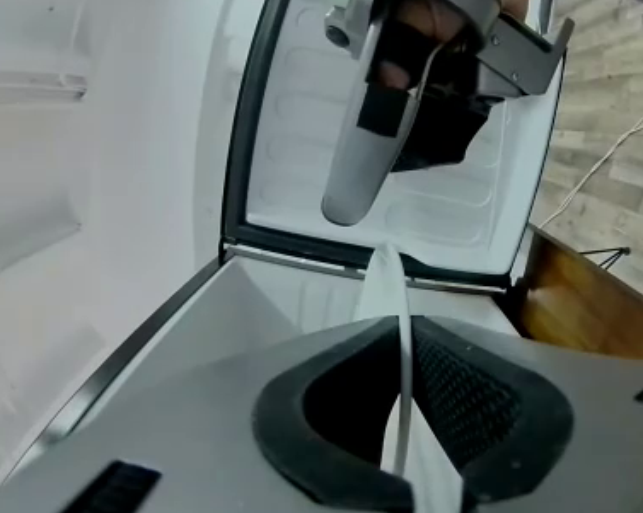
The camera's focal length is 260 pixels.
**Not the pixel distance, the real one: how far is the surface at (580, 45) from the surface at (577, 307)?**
~67.5 inches.

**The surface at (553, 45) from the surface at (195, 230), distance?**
~98.4 inches.

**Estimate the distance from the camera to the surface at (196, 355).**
~12.9 inches.

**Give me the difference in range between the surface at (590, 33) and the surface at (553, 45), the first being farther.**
~18.9 inches.

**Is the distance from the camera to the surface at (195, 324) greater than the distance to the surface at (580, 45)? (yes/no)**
No.

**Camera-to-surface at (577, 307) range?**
~9.4 inches.

